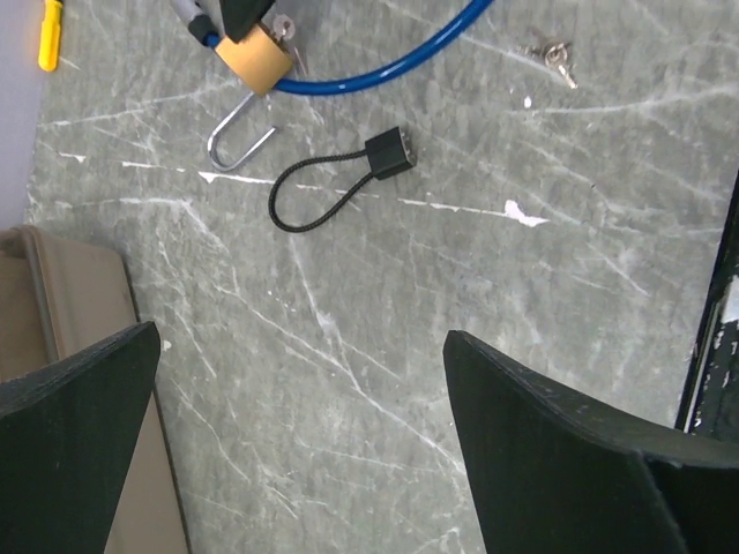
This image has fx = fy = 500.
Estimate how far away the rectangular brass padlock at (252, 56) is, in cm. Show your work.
True size ~ 4.2 cm
Edges: (236, 73), (271, 38)
Apparent size = sqrt((271 - 236)**2 + (73 - 38)**2) = 49 px
Depth = focal length * true size / apparent size = 500 * 4.2 / 49 = 42.9 cm
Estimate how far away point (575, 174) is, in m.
0.352
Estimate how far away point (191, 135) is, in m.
0.511
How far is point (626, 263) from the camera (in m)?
0.337
